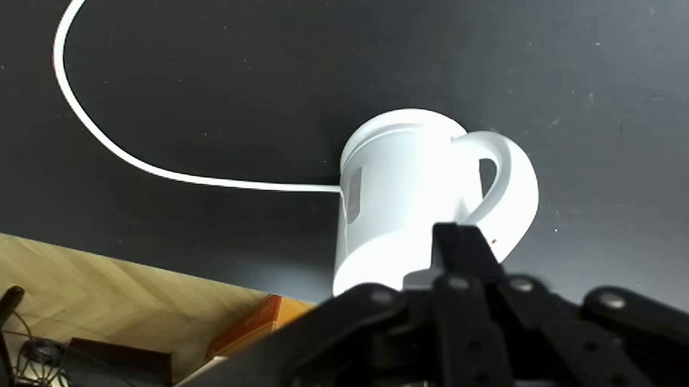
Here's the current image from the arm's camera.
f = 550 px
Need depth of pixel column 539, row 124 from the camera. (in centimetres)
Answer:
51.6cm
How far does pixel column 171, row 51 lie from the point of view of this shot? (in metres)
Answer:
0.502m
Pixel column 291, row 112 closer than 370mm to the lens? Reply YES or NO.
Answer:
NO
